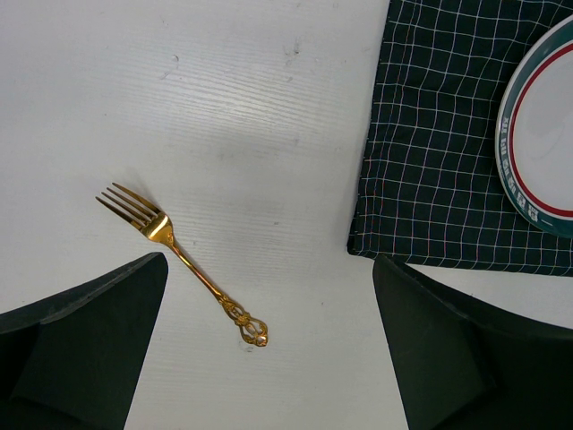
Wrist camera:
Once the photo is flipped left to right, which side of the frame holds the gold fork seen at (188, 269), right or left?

Right.

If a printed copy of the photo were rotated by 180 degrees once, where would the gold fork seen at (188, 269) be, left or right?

Right.

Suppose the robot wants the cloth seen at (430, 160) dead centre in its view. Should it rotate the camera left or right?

Right.

